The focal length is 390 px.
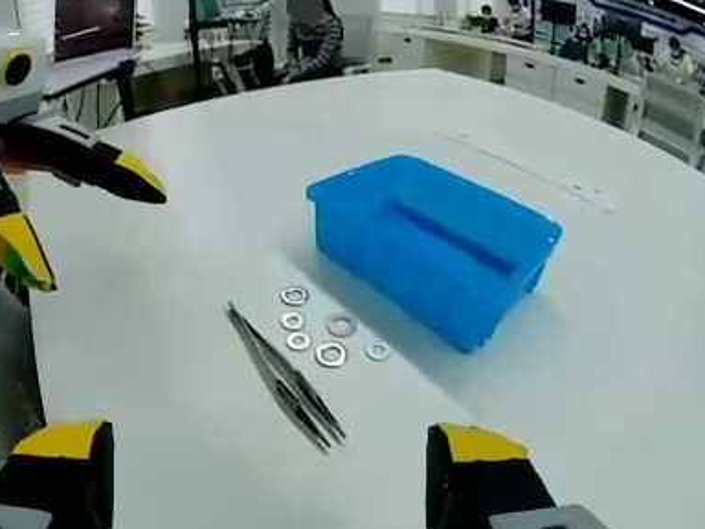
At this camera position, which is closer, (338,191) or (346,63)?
(338,191)

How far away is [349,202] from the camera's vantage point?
0.323 metres

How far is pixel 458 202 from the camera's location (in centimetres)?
32.5

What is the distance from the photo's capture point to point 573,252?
1.095 ft

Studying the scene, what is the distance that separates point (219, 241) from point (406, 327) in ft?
0.566

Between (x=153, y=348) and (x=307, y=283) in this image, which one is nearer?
(x=153, y=348)

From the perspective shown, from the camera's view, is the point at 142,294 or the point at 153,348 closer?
the point at 153,348

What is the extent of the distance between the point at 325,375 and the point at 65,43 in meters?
1.049

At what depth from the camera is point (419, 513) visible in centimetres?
15.2

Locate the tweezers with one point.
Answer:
[283, 373]

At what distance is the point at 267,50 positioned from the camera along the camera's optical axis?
2.206m

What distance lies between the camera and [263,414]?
0.625 feet

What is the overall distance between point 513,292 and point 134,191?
25.3 cm

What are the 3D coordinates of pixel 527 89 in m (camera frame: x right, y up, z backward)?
(1.282, 1.180, -2.327)

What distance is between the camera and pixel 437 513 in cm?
7.5

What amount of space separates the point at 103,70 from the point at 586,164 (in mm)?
904

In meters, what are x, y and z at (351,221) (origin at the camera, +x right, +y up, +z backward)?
(0.000, 0.029, -0.265)

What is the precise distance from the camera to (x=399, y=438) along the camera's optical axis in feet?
0.609
